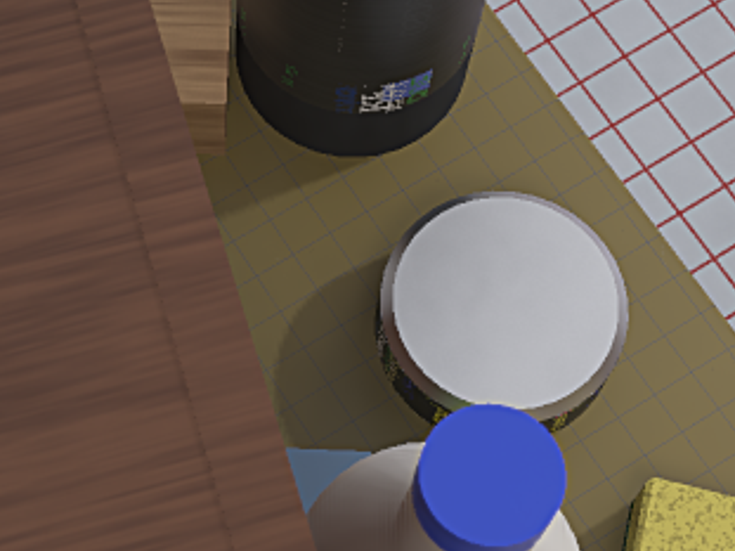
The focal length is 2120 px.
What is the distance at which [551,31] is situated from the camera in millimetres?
1778

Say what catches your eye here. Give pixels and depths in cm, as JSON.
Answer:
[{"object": "can", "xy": [499, 310], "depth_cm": 73.8}]

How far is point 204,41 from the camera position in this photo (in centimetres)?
75.3

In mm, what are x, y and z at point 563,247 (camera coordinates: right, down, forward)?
(67, -10, 747)

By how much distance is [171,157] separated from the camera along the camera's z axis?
1.455ft

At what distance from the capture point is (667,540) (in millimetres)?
720

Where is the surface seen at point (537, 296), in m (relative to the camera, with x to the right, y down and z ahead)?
(0.058, 0.007, 0.740)

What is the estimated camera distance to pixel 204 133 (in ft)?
2.525

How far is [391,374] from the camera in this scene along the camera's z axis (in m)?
0.752

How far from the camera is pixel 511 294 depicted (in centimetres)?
74.0

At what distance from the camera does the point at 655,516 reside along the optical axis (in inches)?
28.43
